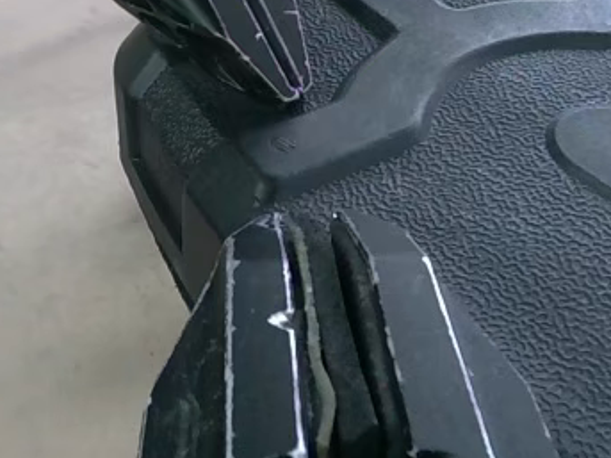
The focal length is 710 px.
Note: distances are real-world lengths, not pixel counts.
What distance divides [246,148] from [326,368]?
0.07 m

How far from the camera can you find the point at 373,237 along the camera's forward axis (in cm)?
8.5

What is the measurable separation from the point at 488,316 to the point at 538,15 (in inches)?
2.95

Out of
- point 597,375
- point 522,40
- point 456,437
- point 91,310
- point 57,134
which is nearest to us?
point 456,437

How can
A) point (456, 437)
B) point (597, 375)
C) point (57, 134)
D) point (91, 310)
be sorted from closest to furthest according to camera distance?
point (456, 437), point (597, 375), point (91, 310), point (57, 134)

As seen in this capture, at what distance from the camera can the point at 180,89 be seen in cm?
13.9

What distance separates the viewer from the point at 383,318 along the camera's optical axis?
0.227ft

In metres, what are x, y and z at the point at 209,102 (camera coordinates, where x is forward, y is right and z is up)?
(0.134, -0.019, 0.025)

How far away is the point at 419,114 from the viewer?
12.8cm

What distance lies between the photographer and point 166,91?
0.460ft

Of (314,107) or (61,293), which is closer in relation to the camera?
(314,107)

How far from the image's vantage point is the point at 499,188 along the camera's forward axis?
0.12m

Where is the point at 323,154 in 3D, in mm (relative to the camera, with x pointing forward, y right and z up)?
(123, 3, 13)

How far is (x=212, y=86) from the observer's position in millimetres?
135

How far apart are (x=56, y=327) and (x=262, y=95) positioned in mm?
83

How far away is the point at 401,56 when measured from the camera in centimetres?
14.0

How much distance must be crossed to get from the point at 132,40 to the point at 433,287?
105 mm

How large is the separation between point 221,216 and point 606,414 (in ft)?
0.21

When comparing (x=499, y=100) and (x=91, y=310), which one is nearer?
(x=499, y=100)

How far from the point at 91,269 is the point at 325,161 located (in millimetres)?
87

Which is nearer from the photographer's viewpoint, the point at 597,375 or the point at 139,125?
the point at 597,375

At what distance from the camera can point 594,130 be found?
128mm

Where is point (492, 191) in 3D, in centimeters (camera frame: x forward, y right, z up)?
(12.0, 3.1, 0.6)
